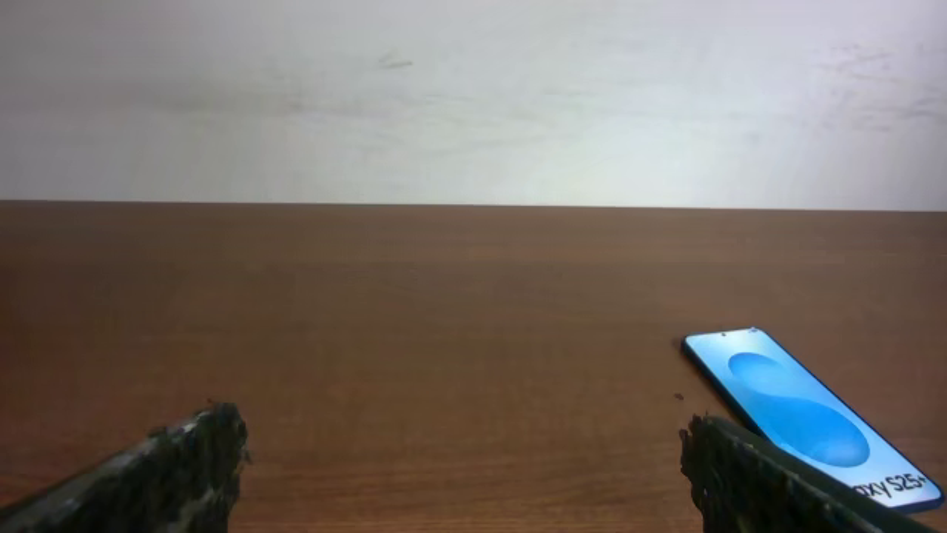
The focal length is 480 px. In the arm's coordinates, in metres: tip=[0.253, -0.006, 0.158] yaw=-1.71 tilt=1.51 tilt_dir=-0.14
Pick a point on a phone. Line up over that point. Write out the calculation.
Phone: pixel (787, 406)
Spot straight below the gripper: below the image
Gap right in the image ≈ 0.222 m
Gap up in the image ≈ 0.175 m
Image right, in the arm's axes = (cos(yaw), sin(yaw)) = (cos(-1.71), sin(-1.71)) = (-0.139, -0.990)
Image up, in the arm's axes = (-sin(yaw), cos(yaw)) = (0.990, -0.139)
Move = gap right · image right + gap up · image up = 0.222 · (-0.139, -0.990) + 0.175 · (0.990, -0.139) = (0.142, -0.244) m
Target = tip + move = (0.253, -0.006) + (0.142, -0.244) = (0.395, -0.250) m
Length of the move = √(0.142² + (-0.244)²) = 0.282 m
Lined up before the move (within 0.02 m)? 0.282 ≥ 0.02, so no
